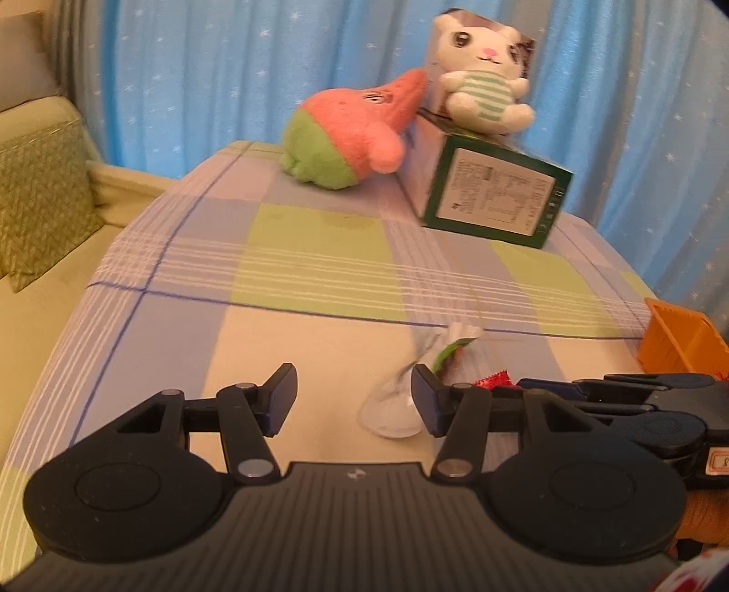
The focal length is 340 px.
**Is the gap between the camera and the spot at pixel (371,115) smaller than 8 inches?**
no

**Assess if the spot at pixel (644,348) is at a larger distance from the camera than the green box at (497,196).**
no

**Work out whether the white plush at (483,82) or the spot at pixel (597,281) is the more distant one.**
the spot at pixel (597,281)

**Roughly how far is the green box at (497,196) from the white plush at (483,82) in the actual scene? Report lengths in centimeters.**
approximately 15.1 centimeters

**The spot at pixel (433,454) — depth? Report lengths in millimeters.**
approximately 194 millimeters

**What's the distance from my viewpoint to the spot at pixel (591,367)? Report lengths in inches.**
approximately 11.1 inches

